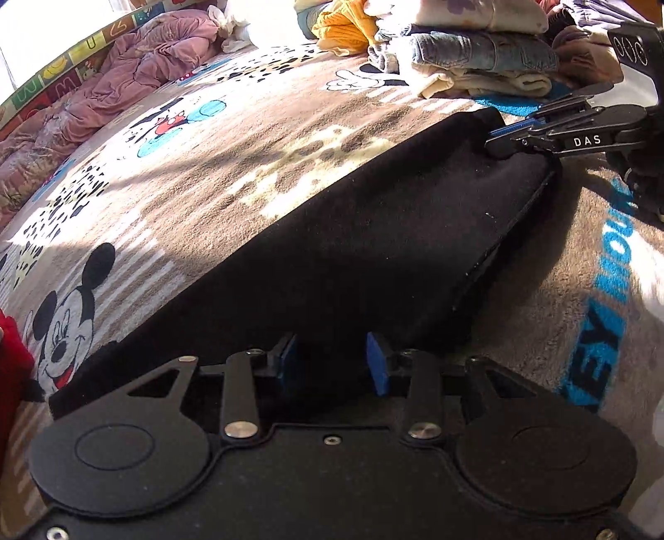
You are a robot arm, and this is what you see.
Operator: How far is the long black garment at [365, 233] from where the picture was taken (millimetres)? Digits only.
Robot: 196
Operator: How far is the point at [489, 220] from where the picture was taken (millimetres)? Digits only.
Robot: 182
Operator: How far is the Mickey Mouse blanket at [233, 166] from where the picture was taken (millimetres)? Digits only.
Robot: 309
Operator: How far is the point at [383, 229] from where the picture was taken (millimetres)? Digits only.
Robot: 196
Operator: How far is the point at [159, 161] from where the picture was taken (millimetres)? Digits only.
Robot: 380
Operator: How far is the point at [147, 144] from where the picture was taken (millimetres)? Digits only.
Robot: 462
